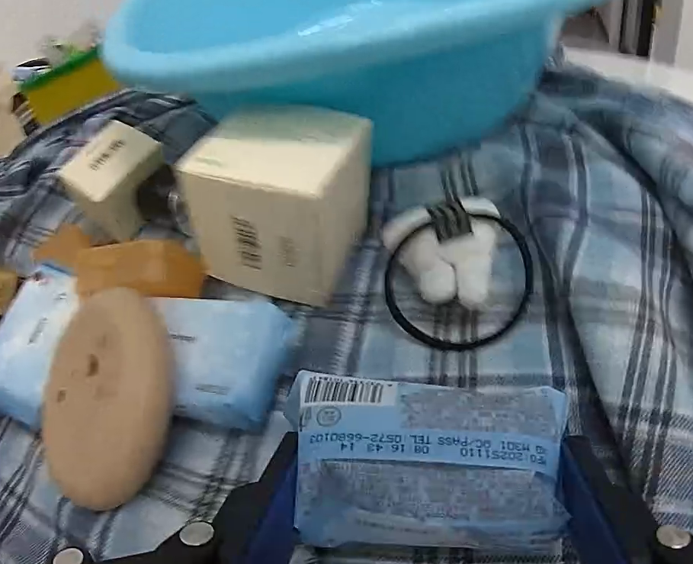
- distance from the blue packet at (429, 460) to the spot at (258, 285), in inches? Format: JSON
- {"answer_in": 4.5}
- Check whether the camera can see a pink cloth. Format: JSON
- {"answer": false}
